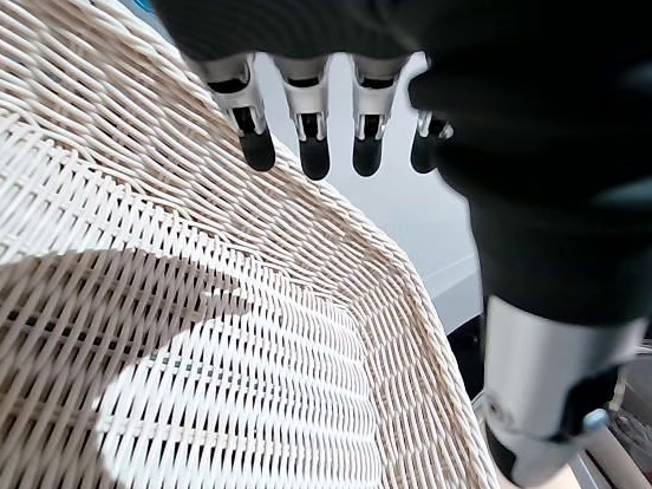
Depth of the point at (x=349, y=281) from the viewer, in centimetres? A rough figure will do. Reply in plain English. The camera is separated from the point at (x=349, y=281) by 28 cm.
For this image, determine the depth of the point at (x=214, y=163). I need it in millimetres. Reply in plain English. Looking through the camera, the point at (x=214, y=163) is about 206 mm away.
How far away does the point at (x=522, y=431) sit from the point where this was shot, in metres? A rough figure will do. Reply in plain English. In this image, the depth of the point at (x=522, y=431) is roughly 0.07 m.
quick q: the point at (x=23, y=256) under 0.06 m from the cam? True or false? False
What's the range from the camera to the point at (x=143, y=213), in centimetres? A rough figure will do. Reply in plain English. The z-distance from the camera to the point at (x=143, y=213) is 19 cm.
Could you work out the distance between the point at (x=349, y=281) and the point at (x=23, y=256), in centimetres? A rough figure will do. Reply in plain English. A string stretched from the point at (x=349, y=281) to the point at (x=23, y=256) would measure 20 cm.
